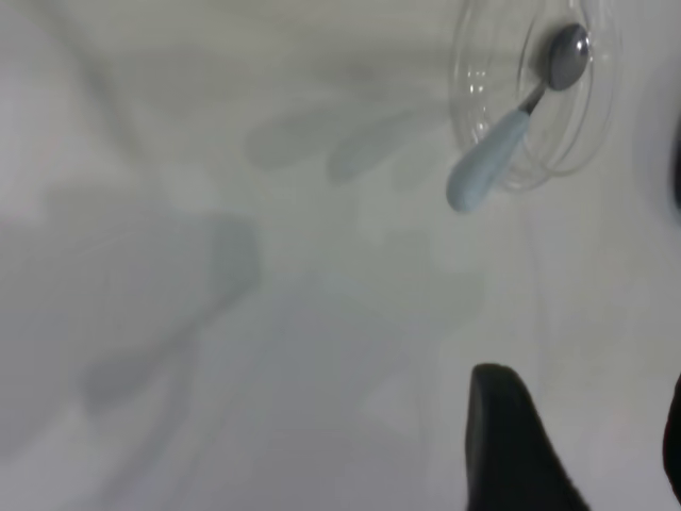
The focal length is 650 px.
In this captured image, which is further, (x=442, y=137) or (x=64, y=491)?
(x=442, y=137)

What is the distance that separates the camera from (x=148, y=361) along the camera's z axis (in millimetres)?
192

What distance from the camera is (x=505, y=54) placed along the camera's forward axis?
27.1 centimetres

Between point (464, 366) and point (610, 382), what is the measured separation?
0.502 feet

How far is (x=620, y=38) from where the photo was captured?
328mm

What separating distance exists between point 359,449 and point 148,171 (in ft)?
0.47

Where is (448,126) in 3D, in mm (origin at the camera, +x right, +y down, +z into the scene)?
(40, -54, 258)

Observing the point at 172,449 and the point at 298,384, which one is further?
the point at 298,384

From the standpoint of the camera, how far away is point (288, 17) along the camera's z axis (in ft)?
0.66

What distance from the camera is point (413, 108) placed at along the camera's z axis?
0.24 metres

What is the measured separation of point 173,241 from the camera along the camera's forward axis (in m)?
0.19

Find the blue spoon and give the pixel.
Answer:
(500, 160)

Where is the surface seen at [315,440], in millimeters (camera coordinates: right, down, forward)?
(-12, 66, 245)

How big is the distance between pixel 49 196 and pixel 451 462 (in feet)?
0.72

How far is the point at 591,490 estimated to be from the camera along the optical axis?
0.42 meters

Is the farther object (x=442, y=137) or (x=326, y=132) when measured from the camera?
(x=442, y=137)

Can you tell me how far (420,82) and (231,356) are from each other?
0.397 feet

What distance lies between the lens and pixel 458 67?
0.25 m
